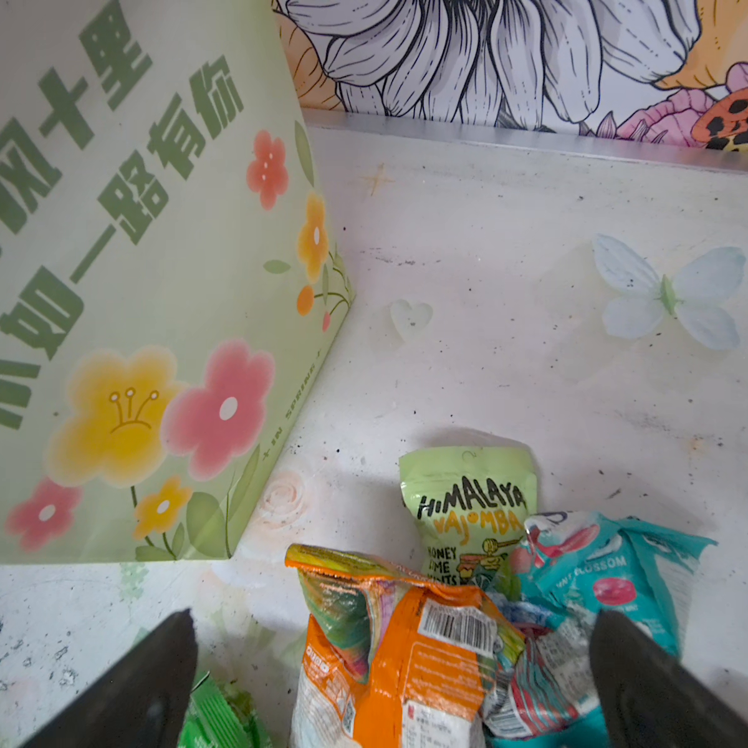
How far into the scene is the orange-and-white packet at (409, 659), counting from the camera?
about 18.0 cm
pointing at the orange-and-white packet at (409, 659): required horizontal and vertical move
right: 0.9 cm, down: 8.8 cm
